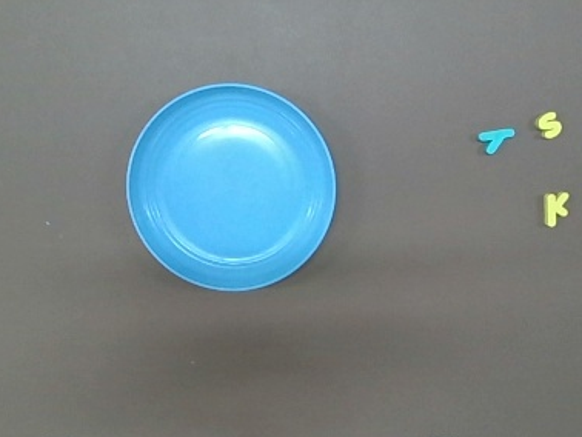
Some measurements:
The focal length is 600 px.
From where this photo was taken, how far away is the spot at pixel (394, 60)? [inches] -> roughly 22.5 inches
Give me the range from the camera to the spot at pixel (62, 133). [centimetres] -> roughly 57.7 centimetres
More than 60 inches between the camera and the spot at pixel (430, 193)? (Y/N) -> N
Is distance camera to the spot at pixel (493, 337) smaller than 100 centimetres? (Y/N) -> Y
